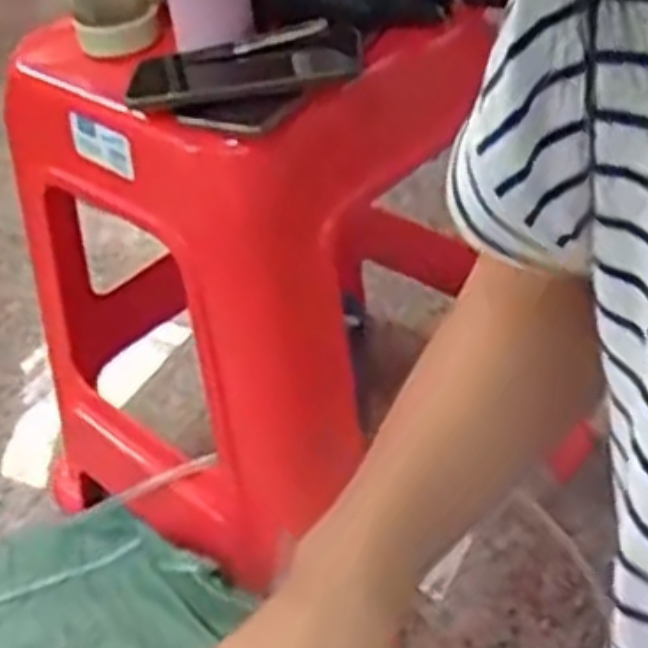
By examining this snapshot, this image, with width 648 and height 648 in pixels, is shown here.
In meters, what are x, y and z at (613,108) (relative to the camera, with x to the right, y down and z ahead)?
(0.074, -0.055, 0.282)

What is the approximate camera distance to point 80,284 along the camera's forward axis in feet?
3.22

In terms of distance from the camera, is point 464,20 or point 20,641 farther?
point 20,641

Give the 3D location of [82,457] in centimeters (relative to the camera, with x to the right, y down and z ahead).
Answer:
(-23.4, 13.0, 105.2)

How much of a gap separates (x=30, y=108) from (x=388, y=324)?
53.1cm

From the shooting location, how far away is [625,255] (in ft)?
0.99

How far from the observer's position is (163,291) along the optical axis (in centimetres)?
111.6

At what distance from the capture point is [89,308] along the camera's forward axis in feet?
3.33

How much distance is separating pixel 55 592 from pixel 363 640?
2.293 feet

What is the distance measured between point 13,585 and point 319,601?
0.72 meters

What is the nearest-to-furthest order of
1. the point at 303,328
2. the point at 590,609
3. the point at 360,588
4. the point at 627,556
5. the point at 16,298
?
the point at 627,556 < the point at 360,588 < the point at 303,328 < the point at 590,609 < the point at 16,298

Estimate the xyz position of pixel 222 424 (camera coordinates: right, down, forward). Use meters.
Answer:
(-0.073, 0.072, 0.785)

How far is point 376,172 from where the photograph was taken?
760mm

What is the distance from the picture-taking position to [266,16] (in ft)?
2.50

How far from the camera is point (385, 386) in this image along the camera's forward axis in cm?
120.9

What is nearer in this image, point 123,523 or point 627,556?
point 627,556

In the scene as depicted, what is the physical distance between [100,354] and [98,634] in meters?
0.26

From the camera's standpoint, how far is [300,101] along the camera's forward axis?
690 mm

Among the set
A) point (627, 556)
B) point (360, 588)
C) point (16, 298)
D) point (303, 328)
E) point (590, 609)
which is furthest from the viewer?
point (16, 298)

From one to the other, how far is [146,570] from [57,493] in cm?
17.1

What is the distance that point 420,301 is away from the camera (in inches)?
50.06

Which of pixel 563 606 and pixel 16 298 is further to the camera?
pixel 16 298

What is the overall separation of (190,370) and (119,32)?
1.785 ft
